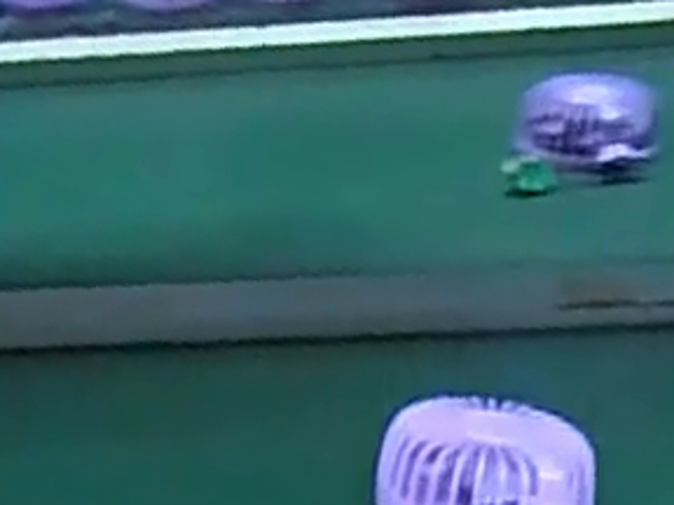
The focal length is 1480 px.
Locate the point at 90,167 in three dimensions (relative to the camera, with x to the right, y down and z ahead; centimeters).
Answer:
(-17.9, -6.3, 107.0)

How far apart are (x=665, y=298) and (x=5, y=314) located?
13.85 inches

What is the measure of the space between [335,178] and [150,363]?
0.974 feet

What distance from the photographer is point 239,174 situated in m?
1.07

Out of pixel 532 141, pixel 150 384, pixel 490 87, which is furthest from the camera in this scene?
pixel 490 87

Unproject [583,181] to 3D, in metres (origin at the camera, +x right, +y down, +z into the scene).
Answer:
(0.155, -0.045, 0.998)

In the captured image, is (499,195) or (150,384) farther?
(499,195)

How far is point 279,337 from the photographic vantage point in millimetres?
795

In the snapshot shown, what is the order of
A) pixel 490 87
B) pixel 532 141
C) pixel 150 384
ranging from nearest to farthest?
pixel 150 384 < pixel 532 141 < pixel 490 87

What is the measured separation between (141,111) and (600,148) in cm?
33.8

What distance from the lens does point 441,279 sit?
809 mm

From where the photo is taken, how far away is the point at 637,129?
3.312 ft

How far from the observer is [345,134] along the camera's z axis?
3.571ft

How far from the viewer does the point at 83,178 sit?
3.480 ft

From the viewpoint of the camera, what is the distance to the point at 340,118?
1.10 m

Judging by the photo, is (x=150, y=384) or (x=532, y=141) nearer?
(x=150, y=384)

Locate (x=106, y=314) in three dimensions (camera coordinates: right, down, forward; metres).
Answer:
(-0.125, 0.033, 0.797)

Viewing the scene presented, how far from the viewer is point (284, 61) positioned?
117.2 cm

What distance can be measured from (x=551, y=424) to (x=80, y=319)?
272 mm

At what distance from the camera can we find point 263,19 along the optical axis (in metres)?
1.24

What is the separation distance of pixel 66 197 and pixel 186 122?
0.385 ft

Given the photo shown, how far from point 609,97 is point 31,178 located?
1.307 ft
